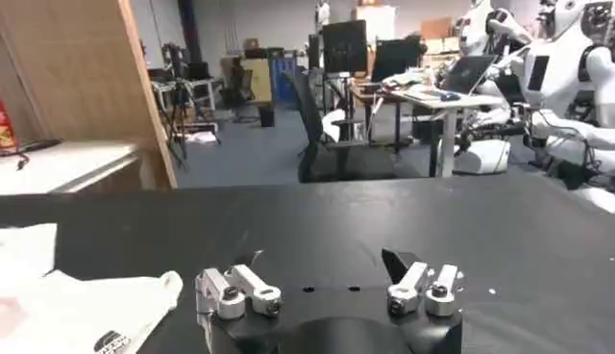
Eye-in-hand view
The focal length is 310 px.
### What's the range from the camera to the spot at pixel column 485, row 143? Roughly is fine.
It's roughly 2.6 m from the lens.

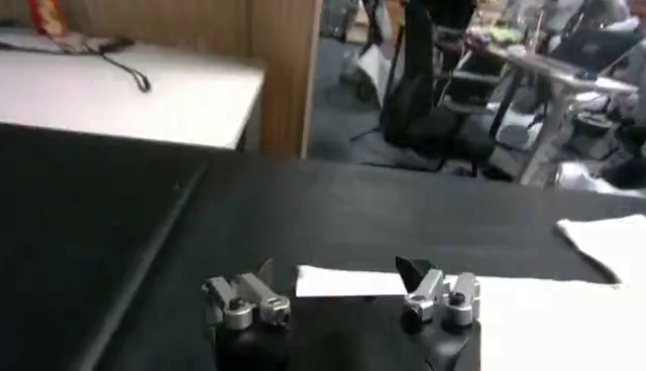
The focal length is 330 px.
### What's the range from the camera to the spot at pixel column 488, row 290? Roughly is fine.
It's roughly 0.3 m from the lens.

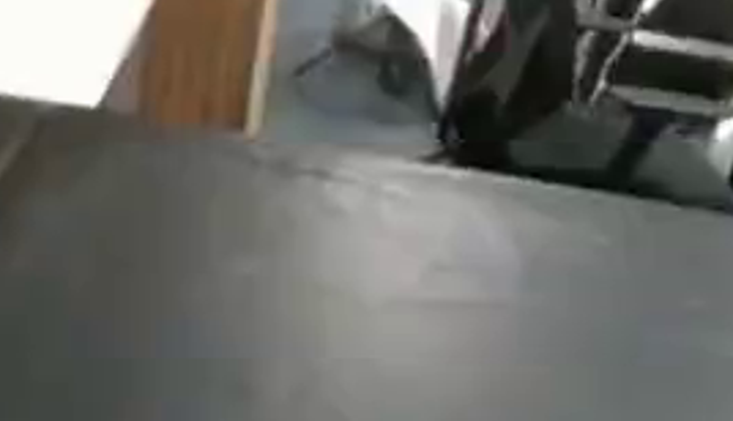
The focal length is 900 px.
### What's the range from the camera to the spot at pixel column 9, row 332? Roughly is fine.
It's roughly 0.4 m from the lens.

